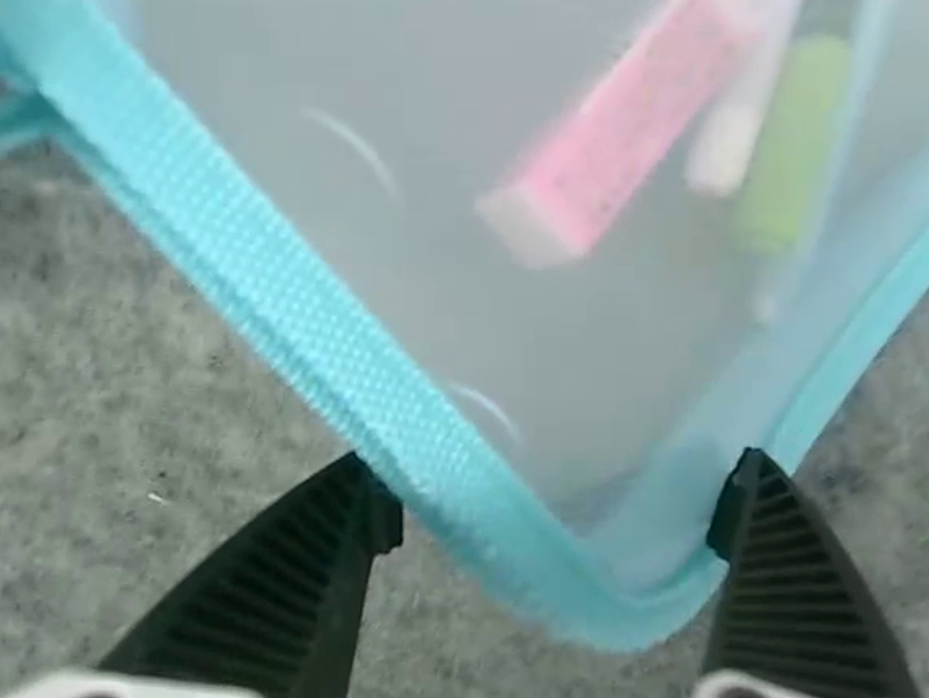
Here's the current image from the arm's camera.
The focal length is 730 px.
<question>Please tell me how long the green pen is. [cm] Roughly is fine. Tell me briefly.</question>
<answer>Roughly 5 cm.</answer>
<question>If I'm looking through this camera, how far away is the green pen, in cm? Roughly is fine. Answer in a sentence.</question>
<answer>It's roughly 17 cm from the lens.</answer>
